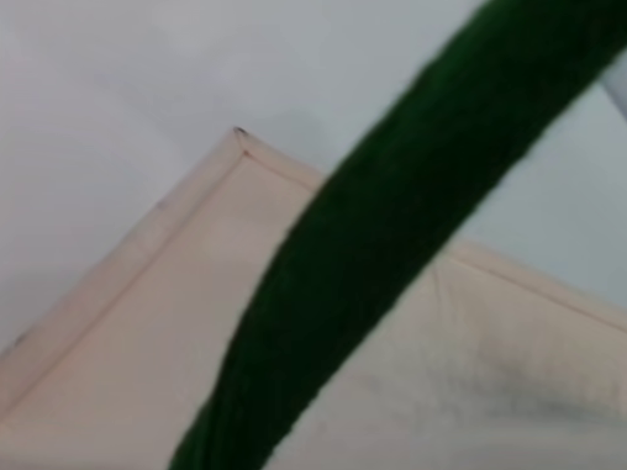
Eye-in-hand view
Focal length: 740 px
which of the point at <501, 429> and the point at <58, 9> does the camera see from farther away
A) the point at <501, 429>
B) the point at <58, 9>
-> B)
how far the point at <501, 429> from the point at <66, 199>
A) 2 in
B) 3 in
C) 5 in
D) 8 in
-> D)
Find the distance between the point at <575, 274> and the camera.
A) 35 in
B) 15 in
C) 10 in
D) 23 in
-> B)
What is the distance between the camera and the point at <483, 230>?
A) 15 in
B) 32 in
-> A)
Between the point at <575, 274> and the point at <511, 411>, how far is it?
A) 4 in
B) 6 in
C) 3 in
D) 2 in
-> A)
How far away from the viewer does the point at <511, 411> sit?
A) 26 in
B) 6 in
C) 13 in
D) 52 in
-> C)
